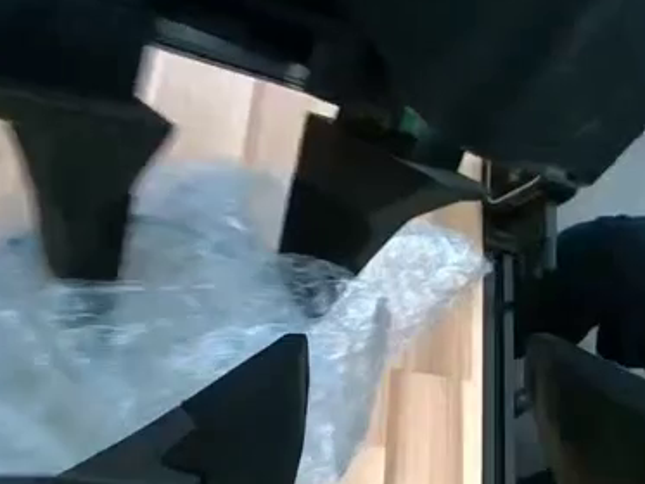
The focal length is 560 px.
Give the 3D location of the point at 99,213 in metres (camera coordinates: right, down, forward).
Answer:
(-0.047, -0.006, 0.123)

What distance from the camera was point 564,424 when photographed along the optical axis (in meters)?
0.086

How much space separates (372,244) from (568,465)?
0.094 m

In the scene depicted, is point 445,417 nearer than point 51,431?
No

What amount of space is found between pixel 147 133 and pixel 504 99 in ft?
0.214

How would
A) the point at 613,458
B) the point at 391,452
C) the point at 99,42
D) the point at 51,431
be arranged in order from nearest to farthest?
the point at 613,458 < the point at 99,42 < the point at 51,431 < the point at 391,452

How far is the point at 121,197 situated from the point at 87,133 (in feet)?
0.068

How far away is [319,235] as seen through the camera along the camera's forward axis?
17.3 cm

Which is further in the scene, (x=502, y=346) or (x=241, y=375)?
(x=502, y=346)

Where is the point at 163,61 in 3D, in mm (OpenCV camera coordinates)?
(-78, -90, 289)

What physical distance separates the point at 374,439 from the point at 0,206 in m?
0.193

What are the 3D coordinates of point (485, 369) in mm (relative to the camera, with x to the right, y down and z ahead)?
(90, 70, 300)

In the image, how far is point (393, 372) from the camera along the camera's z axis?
28.0cm

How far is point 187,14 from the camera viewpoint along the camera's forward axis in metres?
0.111

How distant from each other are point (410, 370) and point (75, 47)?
9.04 inches

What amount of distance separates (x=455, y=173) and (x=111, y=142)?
0.308 ft

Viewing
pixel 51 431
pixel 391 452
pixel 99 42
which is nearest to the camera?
pixel 99 42

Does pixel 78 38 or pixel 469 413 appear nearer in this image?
pixel 78 38

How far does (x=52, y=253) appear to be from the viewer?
0.428 feet

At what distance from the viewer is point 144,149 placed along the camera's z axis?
0.367 ft

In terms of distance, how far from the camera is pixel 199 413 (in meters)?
0.072

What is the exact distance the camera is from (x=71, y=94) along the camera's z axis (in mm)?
96

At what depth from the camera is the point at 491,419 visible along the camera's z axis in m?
0.292
